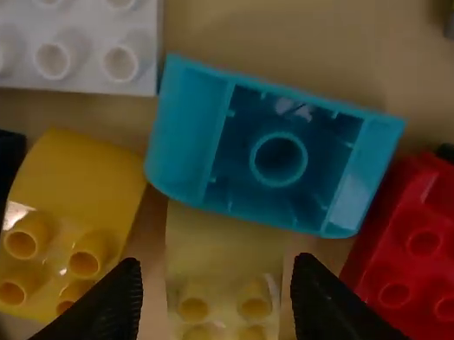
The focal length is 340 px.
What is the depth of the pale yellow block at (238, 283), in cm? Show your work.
True span ≈ 2.8 cm
Edges: (167, 278), (281, 286)
Span in pixels = √((281 − 167)² + (286 − 278)²) = 114 px
Depth = focal length × true span ÷ span in pixels = 340 × 2.8 ÷ 114 = 8.4 cm
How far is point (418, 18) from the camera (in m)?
0.089
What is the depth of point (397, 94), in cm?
9.5
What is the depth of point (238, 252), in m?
0.083
